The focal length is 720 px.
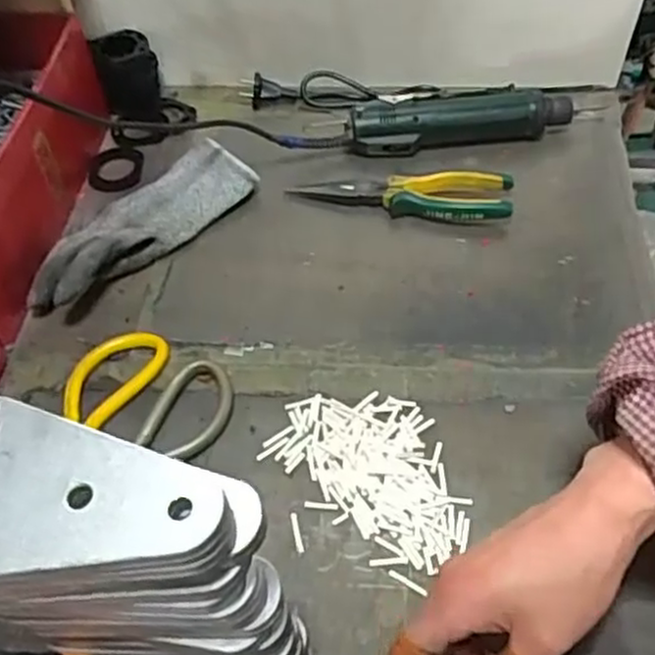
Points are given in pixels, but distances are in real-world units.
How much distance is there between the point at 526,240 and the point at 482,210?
0.05m

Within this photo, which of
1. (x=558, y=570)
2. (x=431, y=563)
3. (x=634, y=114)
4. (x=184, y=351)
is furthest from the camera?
(x=634, y=114)

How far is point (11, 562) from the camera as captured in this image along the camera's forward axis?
237 millimetres

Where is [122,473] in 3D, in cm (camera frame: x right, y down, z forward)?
(-7.1, 5.0, 25.3)

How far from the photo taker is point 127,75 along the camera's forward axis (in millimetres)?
715

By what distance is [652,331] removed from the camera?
360 mm

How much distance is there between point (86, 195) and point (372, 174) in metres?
0.27

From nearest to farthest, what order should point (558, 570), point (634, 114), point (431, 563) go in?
point (558, 570), point (431, 563), point (634, 114)

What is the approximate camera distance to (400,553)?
1.488 ft

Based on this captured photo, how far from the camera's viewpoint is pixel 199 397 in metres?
0.53

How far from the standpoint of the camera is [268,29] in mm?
724

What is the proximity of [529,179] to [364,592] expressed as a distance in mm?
403

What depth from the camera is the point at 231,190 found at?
63.3 centimetres

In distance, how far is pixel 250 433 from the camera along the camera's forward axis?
511 mm

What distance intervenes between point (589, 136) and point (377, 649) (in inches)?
20.11

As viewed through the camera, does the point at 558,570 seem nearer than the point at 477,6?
Yes

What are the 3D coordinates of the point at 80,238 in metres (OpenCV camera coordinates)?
(-0.197, -0.071, 0.581)

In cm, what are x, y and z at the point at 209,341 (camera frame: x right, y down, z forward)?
(-9.1, 1.1, 56.0)

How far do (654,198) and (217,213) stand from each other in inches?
53.78

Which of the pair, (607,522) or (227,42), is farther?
(227,42)

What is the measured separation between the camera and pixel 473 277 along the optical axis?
59.1cm

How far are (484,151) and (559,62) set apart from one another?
0.442 ft
